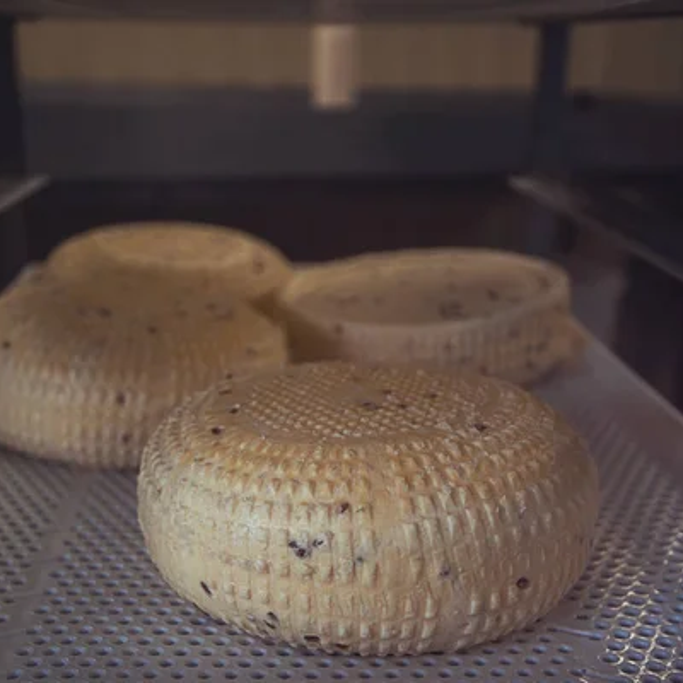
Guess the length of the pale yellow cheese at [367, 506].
It comes to about 165 millimeters.
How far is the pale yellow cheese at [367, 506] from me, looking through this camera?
583 millimeters.
